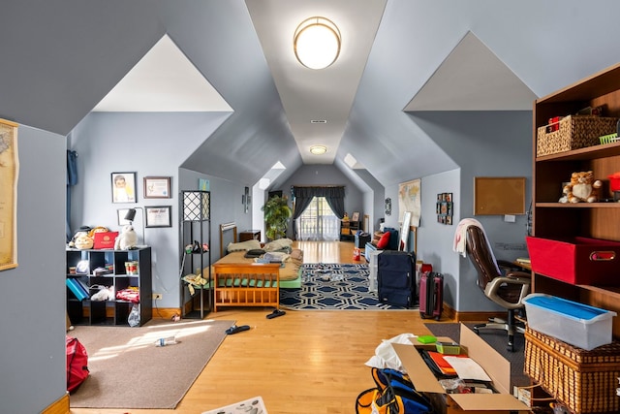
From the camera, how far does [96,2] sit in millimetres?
1304

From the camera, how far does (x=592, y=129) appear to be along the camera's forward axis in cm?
119

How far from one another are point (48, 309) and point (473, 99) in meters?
3.85

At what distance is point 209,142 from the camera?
12.1 feet

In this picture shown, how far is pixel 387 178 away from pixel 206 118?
4.49 metres

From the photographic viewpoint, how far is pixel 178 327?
346cm

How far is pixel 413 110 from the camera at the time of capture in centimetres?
318

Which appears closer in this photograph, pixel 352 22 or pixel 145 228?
pixel 352 22

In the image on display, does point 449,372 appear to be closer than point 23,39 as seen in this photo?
No

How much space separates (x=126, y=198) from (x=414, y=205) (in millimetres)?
4514

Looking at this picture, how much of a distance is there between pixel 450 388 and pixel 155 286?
3.51 meters

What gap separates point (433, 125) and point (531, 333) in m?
2.54

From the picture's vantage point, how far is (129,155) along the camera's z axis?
3.62 meters

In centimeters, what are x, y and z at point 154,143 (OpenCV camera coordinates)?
(-195, -80, 360)

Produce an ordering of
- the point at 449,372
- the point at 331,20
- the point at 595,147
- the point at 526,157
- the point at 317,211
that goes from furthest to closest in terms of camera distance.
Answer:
the point at 317,211, the point at 526,157, the point at 331,20, the point at 449,372, the point at 595,147

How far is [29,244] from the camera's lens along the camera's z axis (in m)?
1.73

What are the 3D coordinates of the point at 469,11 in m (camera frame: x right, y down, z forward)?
(0.88, -1.07, 1.58)

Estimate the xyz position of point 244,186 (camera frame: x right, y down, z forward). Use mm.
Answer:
(-1556, -484, 6836)

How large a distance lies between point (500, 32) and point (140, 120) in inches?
146

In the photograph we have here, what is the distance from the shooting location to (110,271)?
3443mm

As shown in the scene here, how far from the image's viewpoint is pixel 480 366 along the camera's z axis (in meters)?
1.54

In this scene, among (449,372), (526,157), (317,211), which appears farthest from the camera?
(317,211)

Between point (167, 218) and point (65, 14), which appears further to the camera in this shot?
point (167, 218)
